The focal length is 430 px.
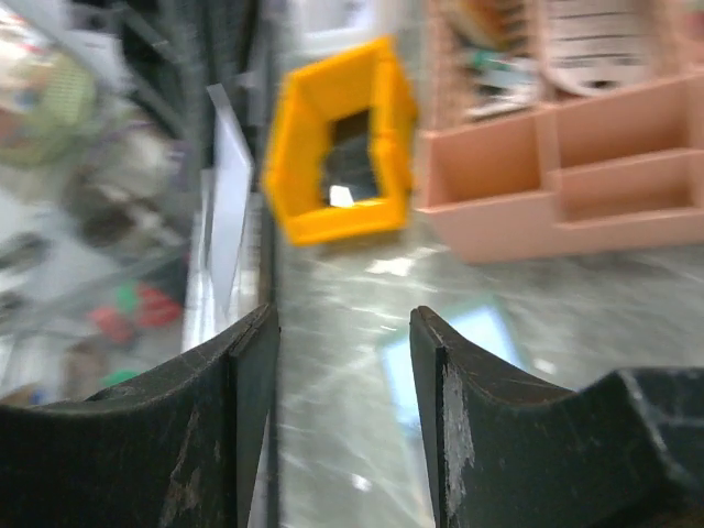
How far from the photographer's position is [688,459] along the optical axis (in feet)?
0.10

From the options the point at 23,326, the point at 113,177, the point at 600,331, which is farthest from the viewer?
the point at 113,177

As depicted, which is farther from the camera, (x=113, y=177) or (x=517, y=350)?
(x=113, y=177)

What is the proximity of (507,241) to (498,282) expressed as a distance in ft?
0.13

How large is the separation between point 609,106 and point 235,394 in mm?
274

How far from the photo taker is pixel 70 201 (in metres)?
0.81

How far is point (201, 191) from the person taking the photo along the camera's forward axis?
15.8cm

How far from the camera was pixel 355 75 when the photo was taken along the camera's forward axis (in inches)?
16.93

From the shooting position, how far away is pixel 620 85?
0.33 meters

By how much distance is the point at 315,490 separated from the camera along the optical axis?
0.34m

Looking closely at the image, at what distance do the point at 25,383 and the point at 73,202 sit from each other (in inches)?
13.66

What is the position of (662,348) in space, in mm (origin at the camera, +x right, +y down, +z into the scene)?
(189, 54, 267)

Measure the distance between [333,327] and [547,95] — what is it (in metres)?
0.26

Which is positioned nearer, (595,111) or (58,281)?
(595,111)

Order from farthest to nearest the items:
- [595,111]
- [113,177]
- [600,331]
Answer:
[113,177] → [600,331] → [595,111]

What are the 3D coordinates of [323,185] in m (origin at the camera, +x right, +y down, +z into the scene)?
(-0.037, -0.078, 0.446)

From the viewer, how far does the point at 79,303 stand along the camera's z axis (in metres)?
0.67

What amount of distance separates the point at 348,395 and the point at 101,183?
2.282ft

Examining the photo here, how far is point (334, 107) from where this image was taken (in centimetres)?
47.0

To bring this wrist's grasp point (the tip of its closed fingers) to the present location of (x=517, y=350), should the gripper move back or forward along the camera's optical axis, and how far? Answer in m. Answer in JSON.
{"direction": "forward", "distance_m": 0.158}

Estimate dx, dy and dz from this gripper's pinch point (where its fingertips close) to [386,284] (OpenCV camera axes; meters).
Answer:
(0.026, 0.004, 0.232)

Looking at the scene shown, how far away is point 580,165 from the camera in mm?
302

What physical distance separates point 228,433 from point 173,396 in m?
0.01

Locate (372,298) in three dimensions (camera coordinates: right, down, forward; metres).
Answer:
(0.011, 0.033, 0.383)

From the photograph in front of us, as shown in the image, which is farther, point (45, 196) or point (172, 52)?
point (45, 196)

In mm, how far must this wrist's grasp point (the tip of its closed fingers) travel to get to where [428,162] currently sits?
188

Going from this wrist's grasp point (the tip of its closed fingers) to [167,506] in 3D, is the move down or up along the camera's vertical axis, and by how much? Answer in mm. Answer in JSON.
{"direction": "down", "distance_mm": 19}
